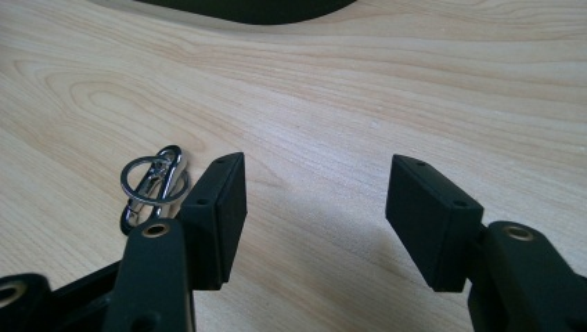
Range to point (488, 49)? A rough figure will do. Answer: Somewhere near 16 cm.
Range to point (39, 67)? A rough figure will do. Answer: Somewhere near 22 cm.
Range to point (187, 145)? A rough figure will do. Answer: Somewhere near 16 cm.
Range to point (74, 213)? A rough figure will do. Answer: Somewhere near 15 cm.
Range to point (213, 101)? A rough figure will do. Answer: Somewhere near 17 cm.
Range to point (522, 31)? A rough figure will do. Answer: Somewhere near 16 cm.
